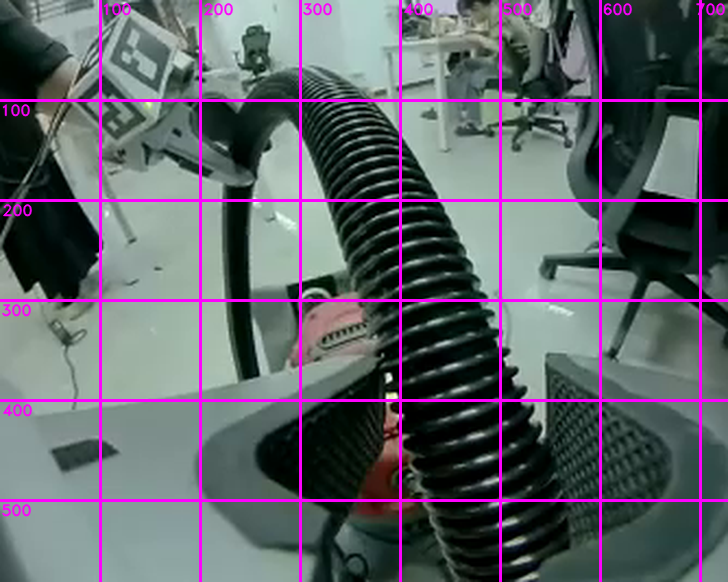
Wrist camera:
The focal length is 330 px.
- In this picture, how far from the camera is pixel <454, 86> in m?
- 2.12m
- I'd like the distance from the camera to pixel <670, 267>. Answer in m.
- 0.51m
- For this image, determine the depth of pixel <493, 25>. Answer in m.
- 1.48m
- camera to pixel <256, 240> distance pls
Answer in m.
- 1.64m
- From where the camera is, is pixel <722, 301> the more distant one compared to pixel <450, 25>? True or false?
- false
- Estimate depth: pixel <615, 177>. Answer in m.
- 0.54m
